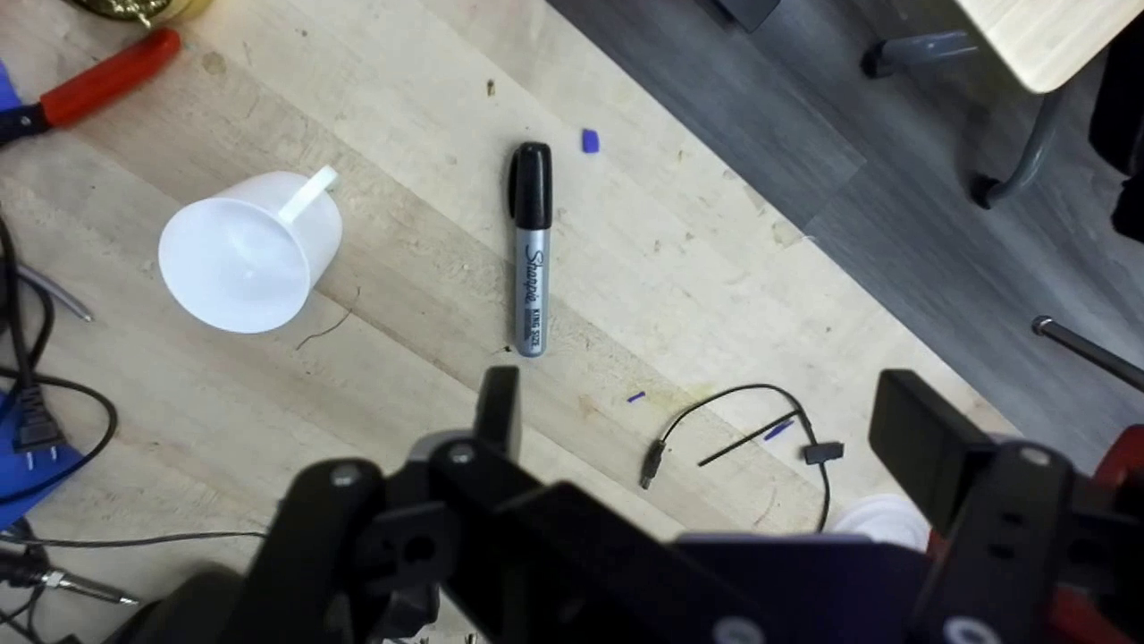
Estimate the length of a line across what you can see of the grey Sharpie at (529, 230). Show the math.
True span ≈ 13.7 cm
Endpoints: (529, 142), (529, 356)
Span in pixels = 356 - 142 = 214 px
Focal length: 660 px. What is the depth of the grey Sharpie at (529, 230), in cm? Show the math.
Distance = focal length * true span / span in pixels = 660 * 13.7 / 214 = 42.3 cm
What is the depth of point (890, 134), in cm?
135.3
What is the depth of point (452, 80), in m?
0.378
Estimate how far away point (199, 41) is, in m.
0.361
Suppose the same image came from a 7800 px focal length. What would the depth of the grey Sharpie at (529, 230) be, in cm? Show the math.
Distance = focal length * true span / span in pixels = 7800 * 13.7 / 214 = 499.3 cm
